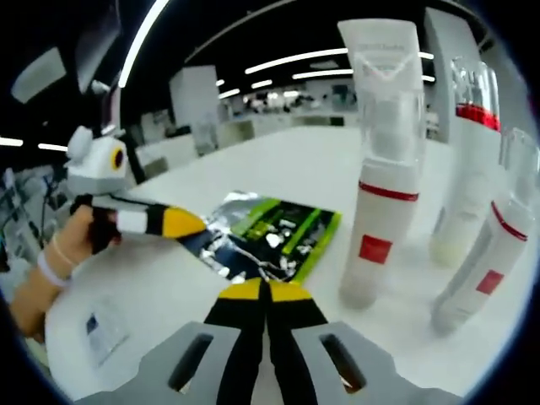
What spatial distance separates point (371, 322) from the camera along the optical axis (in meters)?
0.082

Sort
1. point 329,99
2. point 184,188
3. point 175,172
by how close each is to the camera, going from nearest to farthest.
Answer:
point 184,188 < point 175,172 < point 329,99

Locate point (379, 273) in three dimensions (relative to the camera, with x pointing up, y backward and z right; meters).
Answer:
(-0.037, -0.074, 0.057)

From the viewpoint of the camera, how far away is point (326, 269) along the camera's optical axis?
130 millimetres

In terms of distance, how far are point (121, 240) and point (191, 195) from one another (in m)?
0.149

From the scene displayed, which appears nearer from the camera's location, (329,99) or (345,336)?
(345,336)

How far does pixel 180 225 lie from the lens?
17.2 cm

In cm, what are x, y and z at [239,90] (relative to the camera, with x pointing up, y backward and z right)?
(342.2, -470.2, -88.2)

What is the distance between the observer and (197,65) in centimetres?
322.1

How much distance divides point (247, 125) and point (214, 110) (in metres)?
1.515

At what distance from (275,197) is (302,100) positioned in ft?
17.138

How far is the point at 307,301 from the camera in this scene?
0.261 feet

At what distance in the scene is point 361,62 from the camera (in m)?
0.080

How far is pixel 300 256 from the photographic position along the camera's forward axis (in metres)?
0.144

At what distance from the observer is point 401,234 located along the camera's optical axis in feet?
0.200

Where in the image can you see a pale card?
(104, 334)

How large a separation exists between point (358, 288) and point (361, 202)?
0.179ft

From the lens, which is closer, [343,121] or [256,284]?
[256,284]
